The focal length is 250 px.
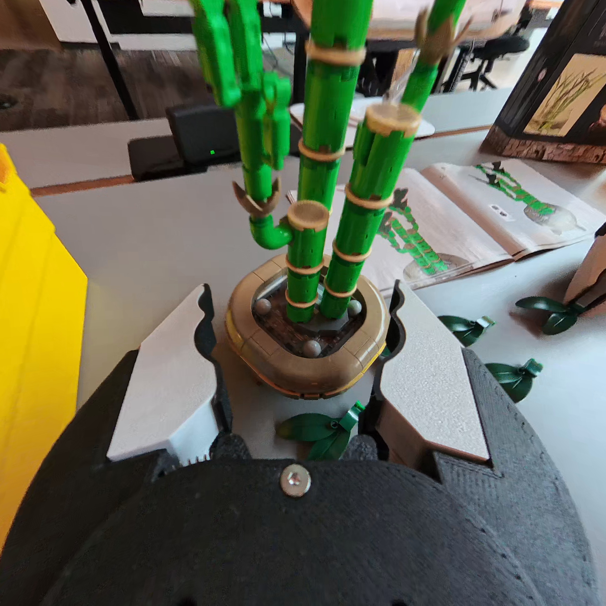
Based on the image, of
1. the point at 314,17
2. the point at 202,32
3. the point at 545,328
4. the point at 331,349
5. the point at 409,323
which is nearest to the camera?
the point at 202,32

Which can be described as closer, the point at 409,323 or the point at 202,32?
the point at 202,32

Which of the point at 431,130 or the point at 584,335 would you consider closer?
the point at 584,335

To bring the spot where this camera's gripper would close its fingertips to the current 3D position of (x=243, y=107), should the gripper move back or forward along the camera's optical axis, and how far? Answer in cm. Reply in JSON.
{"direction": "back", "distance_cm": 9.7}

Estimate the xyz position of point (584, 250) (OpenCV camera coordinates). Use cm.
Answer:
(31.8, -5.9, 28.8)

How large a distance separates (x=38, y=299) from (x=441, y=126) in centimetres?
61.2

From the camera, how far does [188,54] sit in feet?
9.871

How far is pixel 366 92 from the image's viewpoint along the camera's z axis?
81.52 inches

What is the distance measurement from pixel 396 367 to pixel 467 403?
2.0 cm

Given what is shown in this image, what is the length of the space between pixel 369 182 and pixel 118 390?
0.323 ft

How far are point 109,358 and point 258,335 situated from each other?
0.122 meters

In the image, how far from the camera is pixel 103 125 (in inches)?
15.03

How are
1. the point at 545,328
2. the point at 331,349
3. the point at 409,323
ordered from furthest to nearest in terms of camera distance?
the point at 545,328 > the point at 331,349 > the point at 409,323

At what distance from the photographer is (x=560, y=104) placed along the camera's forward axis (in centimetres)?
35.4

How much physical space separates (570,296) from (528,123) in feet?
1.019

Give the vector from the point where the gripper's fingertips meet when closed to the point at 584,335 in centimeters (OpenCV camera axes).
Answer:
(24.5, 4.2, 6.8)

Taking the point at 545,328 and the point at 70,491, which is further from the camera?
the point at 545,328

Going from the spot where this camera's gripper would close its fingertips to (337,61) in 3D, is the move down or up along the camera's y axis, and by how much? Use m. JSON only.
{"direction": "up", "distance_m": 0.052}

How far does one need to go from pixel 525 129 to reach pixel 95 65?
3971mm

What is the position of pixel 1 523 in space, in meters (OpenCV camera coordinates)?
(-0.114, 0.083, 0.096)

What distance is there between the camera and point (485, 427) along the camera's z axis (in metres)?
0.063

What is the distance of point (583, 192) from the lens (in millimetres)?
362

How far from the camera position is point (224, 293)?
0.729 feet

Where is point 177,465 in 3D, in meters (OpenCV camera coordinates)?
(-0.032, 0.041, 0.064)

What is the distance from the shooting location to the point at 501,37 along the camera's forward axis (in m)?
2.178

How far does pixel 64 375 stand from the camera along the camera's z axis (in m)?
0.156

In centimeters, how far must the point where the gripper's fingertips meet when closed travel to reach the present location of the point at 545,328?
21.7
